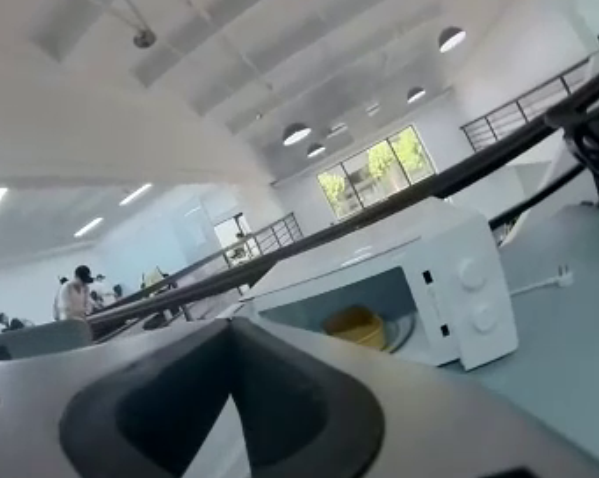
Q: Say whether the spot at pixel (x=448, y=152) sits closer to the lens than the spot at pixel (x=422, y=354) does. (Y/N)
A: N
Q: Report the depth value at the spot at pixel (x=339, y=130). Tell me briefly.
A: Somewhere near 595 centimeters.
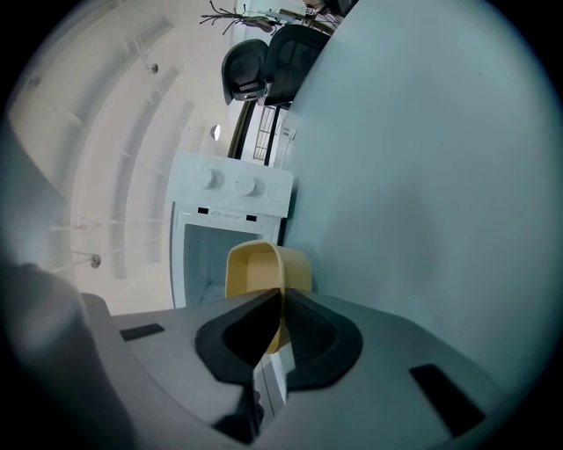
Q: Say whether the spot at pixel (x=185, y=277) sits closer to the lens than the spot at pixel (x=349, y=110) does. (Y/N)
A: N
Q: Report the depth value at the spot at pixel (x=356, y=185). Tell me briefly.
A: Somewhere near 13 centimeters.
